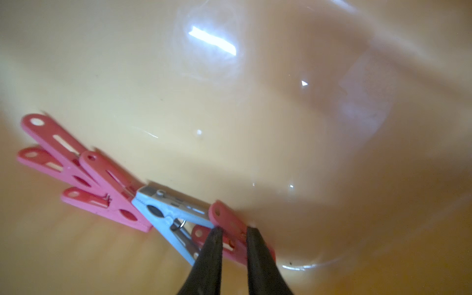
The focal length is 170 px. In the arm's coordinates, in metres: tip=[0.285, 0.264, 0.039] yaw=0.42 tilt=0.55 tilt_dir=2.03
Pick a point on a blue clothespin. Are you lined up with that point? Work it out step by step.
Blue clothespin: at (163, 209)
Where the gripper would land: (235, 238)
Error right in the image: about -0.044 m
Error up in the image: about 0.013 m
Image right, in the arm's axes = (cos(yaw), sin(yaw)) = (cos(0.42), sin(0.42)) = (0.913, 0.408)
Image up, in the arm's axes = (-sin(yaw), cos(yaw)) = (-0.408, 0.913)
Move = error right * image right + error up * image up = -0.044 * (0.913, 0.408) + 0.013 * (-0.408, 0.913) = (-0.045, -0.006) m
New position = tip + move = (0.285, 0.264) + (-0.045, -0.006) = (0.240, 0.258) m
Length of the move = sqrt((-0.045)^2 + (-0.006)^2) = 0.045 m
Lined up (within 0.02 m)? 0.045 >= 0.02, so no
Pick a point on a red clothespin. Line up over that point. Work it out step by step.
Red clothespin: at (102, 194)
Where the gripper would land: (235, 238)
Error right in the image: about -0.090 m
Error up in the image: about 0.021 m
Image right, in the arm's axes = (cos(yaw), sin(yaw)) = (cos(0.42), sin(0.42)) = (0.913, 0.408)
Image up, in the arm's axes = (-sin(yaw), cos(yaw)) = (-0.408, 0.913)
Move = error right * image right + error up * image up = -0.090 * (0.913, 0.408) + 0.021 * (-0.408, 0.913) = (-0.091, -0.018) m
New position = tip + move = (0.285, 0.264) + (-0.091, -0.018) = (0.194, 0.246) m
Length of the move = sqrt((-0.091)^2 + (-0.018)^2) = 0.093 m
Lined up before moving (within 0.02 m)? 0.093 >= 0.02, so no
